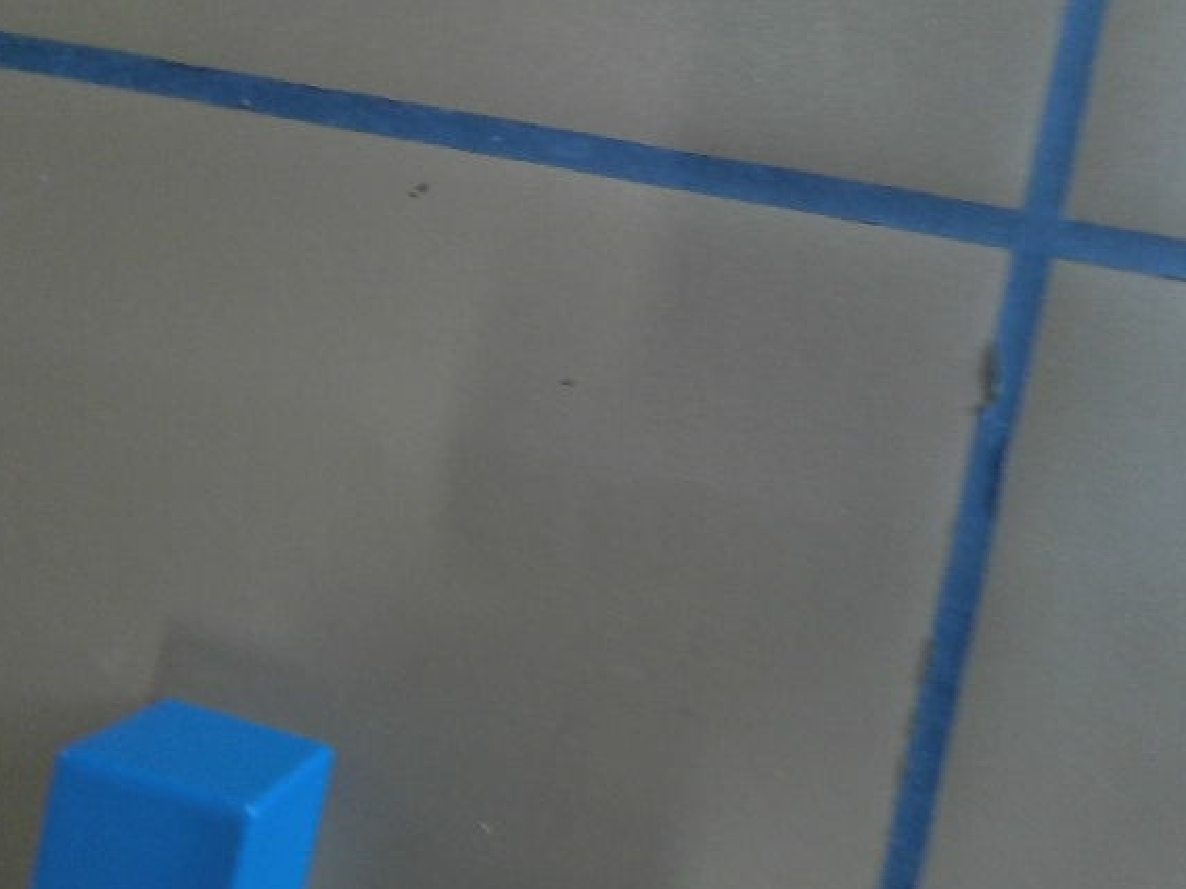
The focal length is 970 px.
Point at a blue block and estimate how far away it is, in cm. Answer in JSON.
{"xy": [183, 812], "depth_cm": 21.8}
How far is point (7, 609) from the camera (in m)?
0.278
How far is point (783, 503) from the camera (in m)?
0.255
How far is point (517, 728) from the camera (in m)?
0.263
